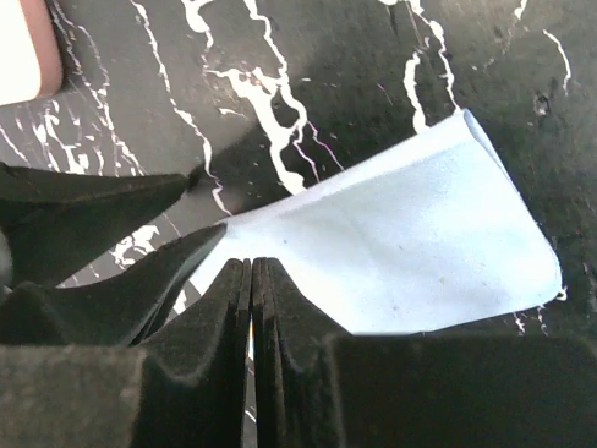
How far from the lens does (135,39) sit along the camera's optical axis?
19.1 centimetres

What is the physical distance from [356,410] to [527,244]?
13.2 centimetres

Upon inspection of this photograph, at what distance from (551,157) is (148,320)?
4.75 inches

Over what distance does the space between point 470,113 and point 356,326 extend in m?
0.09

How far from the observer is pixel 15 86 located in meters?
0.21

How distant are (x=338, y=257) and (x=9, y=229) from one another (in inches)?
4.29

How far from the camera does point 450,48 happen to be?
0.447 feet

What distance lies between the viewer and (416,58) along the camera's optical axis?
142mm

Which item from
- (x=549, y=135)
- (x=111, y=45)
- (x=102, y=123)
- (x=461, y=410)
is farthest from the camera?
(x=102, y=123)

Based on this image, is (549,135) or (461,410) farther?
(549,135)

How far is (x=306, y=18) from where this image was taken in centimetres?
15.3

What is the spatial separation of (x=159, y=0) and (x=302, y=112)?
73 millimetres

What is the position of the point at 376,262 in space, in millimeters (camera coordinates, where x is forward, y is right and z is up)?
(174, 27, -13)

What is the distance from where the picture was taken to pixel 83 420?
0.03 meters

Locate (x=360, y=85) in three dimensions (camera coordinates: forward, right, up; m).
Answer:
(0.153, 0.019, 0.044)

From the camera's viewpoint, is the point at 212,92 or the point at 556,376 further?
the point at 212,92

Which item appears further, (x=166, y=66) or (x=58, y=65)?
(x=58, y=65)

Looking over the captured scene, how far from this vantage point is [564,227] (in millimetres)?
141

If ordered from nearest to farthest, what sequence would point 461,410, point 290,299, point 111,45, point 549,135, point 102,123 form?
1. point 461,410
2. point 290,299
3. point 549,135
4. point 111,45
5. point 102,123

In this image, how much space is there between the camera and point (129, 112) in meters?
0.21

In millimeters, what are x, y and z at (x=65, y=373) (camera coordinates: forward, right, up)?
(31, -15, -10)

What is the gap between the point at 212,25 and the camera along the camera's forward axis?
0.559 feet

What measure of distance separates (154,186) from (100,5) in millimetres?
83
